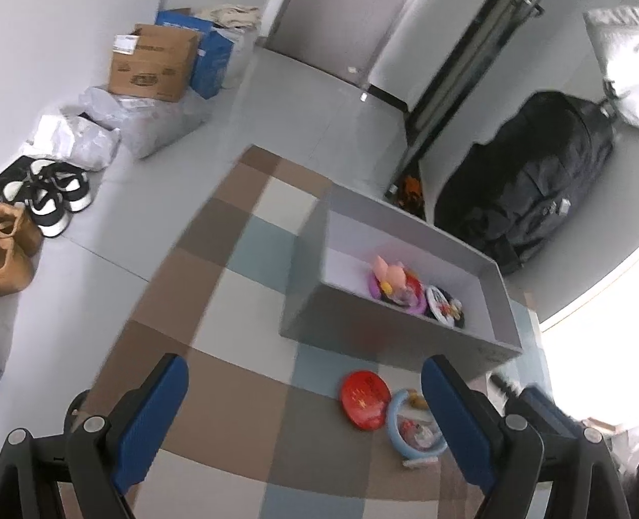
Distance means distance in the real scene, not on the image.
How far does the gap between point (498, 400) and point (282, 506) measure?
0.225 metres

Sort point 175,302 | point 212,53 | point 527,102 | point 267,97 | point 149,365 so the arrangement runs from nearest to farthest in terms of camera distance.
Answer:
point 149,365
point 175,302
point 527,102
point 212,53
point 267,97

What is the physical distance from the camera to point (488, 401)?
0.258ft

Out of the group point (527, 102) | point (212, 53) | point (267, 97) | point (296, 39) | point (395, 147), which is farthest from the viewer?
point (296, 39)

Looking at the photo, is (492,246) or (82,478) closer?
(82,478)

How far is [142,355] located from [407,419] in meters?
0.178

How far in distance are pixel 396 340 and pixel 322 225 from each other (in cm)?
8.5

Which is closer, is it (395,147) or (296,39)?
(395,147)

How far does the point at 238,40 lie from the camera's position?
1047 mm

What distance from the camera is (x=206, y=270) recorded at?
0.198 meters

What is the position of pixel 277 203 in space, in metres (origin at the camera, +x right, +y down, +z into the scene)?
(-0.036, -0.050, 0.271)

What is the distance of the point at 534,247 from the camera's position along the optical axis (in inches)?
18.86

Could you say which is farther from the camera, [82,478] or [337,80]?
[337,80]

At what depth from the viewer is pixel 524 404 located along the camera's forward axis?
5.05 inches

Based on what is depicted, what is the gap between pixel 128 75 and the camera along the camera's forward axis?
2.325 ft

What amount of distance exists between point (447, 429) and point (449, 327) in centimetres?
10.0

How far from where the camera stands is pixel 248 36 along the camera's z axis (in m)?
1.092

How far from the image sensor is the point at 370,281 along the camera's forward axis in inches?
10.06

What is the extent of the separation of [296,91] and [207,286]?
171.1 cm

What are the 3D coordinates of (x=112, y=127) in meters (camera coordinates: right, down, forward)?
(-0.630, -0.422, 0.743)

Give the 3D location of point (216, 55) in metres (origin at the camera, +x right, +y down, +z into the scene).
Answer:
(-0.383, -0.800, 0.972)

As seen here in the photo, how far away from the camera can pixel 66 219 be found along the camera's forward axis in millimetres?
549

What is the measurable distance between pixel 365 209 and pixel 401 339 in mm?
100
